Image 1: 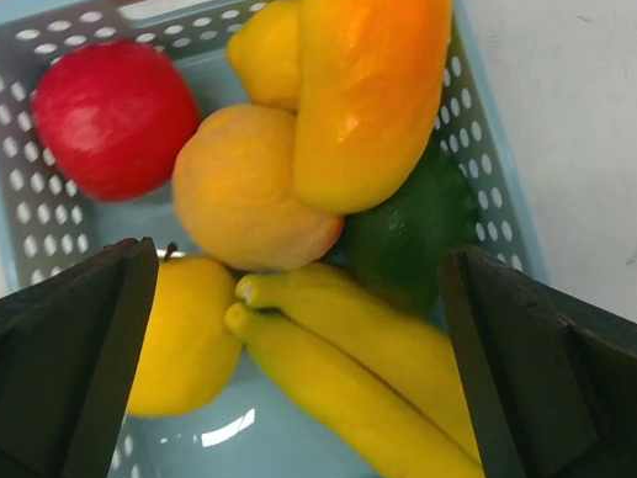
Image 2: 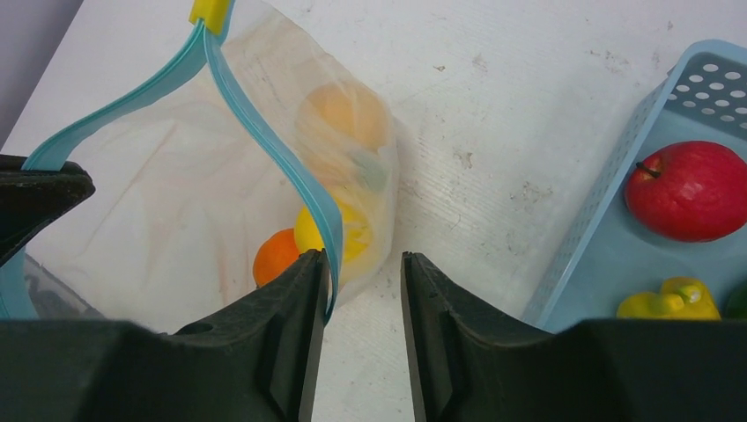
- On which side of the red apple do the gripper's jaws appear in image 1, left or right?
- Right
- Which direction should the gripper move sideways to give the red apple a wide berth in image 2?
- Left
